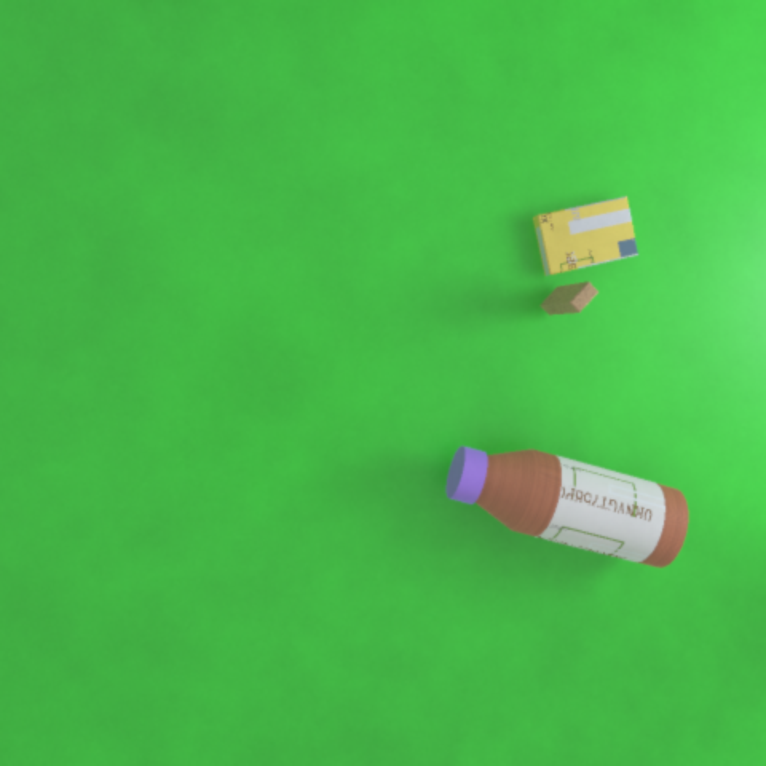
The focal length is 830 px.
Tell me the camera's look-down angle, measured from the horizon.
82 deg
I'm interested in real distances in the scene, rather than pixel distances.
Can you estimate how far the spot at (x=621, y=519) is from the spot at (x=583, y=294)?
13 cm
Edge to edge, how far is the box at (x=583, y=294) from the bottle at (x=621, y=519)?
8 cm
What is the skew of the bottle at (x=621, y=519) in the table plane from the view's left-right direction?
16 deg
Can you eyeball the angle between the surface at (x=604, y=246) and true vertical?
90 deg
